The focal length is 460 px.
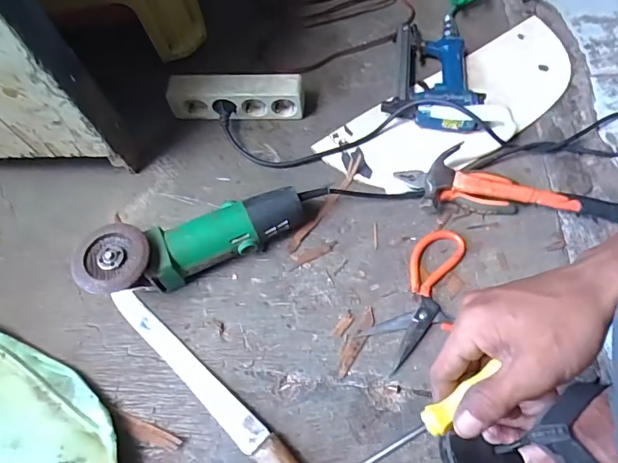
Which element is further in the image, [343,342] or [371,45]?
[371,45]

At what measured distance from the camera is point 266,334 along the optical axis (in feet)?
1.808

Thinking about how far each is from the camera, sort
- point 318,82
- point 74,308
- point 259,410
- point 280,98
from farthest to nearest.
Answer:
point 318,82, point 280,98, point 74,308, point 259,410

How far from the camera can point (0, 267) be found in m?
0.605

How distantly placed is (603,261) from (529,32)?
0.602 m

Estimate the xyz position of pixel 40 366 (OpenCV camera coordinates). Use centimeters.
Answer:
(-31.1, 15.7, 53.2)

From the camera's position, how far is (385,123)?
671 millimetres

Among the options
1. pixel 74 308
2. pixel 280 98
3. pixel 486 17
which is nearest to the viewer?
pixel 74 308

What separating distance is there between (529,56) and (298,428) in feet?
2.155

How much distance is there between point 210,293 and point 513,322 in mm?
384

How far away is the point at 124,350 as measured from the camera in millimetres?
549

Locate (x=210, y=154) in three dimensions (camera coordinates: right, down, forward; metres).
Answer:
(-0.143, -0.112, 0.666)

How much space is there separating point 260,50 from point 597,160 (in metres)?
0.525

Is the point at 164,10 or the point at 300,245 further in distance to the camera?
the point at 164,10

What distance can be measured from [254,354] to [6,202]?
0.420 meters

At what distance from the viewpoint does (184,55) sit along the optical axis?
2.409ft

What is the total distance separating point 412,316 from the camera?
0.548 m

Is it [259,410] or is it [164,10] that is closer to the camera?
[259,410]

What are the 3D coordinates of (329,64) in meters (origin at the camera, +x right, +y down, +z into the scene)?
(0.033, -0.269, 0.738)

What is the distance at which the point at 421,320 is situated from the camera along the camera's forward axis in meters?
0.539

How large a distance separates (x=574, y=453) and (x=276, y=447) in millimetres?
284

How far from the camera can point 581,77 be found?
27.72 inches

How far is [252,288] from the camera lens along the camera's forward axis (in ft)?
1.891
